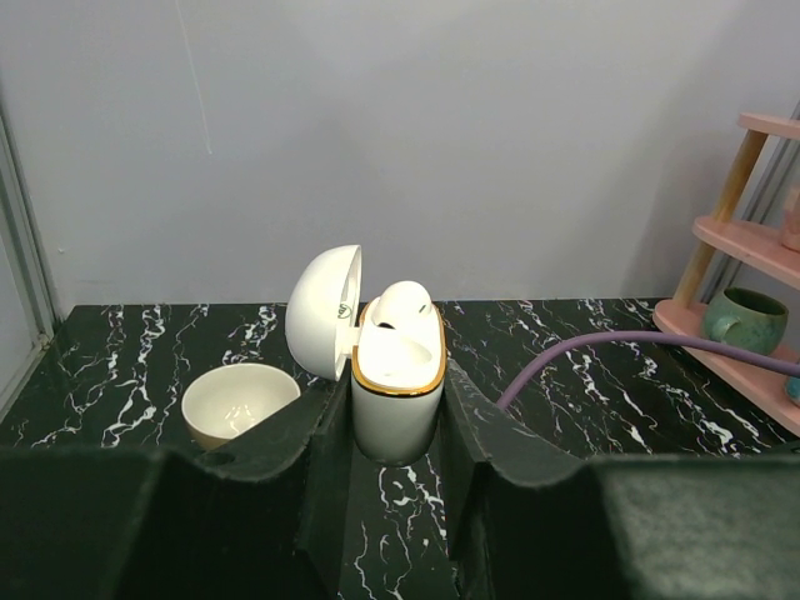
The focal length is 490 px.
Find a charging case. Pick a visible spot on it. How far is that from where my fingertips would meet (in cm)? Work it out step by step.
Where the fingertips would meet: at (395, 367), depth ≈ 14.9 cm
Charging case: at (398, 363), depth ≈ 11.3 cm
Forward = object depth - fingertip depth = 11.3 - 14.9 = -3.6 cm
Right of the fingertips ≈ 0.1 cm
Down from the fingertips ≈ -0.6 cm
Total distance = sqrt(forward^2 + right^2 + down^2) = sqrt((-3.6)^2 + 0.1^2 + (-0.6)^2) = 3.7 cm
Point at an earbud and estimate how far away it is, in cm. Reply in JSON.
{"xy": [404, 303], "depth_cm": 13.1}
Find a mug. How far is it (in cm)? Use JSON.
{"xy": [745, 319], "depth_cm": 70.3}
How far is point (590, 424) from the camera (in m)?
0.620
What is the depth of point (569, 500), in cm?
4.0
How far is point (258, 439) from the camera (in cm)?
8.3
